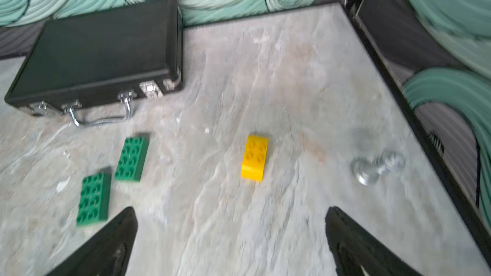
Q: The shiny metal handle or the green studded brick: which one is nearer the fingertips?
A: The green studded brick.
